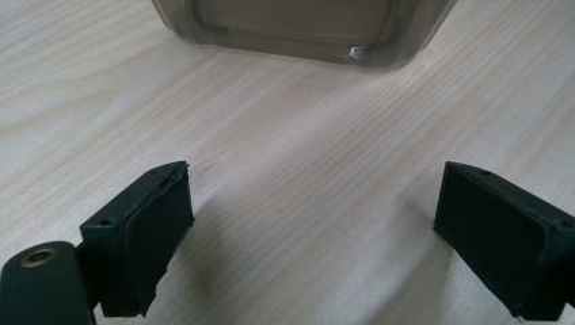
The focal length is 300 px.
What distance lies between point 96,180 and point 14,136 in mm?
44

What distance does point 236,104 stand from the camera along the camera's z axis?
126 millimetres

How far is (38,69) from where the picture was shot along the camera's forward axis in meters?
0.135

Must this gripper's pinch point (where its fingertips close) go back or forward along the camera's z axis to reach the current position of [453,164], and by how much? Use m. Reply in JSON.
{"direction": "back", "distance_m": 0.029}

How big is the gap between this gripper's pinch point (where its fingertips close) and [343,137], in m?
0.022

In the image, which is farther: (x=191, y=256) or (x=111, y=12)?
(x=111, y=12)

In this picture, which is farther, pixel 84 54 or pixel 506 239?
pixel 84 54

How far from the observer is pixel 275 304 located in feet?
0.298

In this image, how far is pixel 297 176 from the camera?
11.0 cm

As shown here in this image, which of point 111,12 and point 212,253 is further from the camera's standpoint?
point 111,12

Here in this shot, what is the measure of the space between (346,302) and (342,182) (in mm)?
41

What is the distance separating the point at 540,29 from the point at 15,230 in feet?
0.800

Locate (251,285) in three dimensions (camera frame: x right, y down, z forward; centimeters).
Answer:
(-1.1, 3.9, 9.3)

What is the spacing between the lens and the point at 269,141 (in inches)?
4.62

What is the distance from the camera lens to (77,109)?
4.91 inches

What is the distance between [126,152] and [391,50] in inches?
4.88

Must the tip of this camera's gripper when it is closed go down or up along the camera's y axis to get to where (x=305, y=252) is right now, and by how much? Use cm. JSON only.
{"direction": "down", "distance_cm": 2.2}

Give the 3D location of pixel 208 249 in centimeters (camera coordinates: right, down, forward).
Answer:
(-2.7, 2.9, 9.8)

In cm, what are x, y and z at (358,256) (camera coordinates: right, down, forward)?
(2.4, 3.1, 9.7)

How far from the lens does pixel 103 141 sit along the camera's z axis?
0.117 meters

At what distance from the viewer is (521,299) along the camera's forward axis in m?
0.064

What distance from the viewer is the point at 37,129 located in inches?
4.72

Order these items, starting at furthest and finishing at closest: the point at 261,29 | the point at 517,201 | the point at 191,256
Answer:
the point at 261,29 > the point at 191,256 > the point at 517,201

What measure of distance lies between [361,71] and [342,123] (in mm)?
31

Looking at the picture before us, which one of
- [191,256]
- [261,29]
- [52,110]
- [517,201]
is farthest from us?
[261,29]

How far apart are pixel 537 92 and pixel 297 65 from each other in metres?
0.107

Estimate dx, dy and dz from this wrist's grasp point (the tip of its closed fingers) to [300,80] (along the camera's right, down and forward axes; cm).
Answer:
(-0.4, -4.4, 1.8)
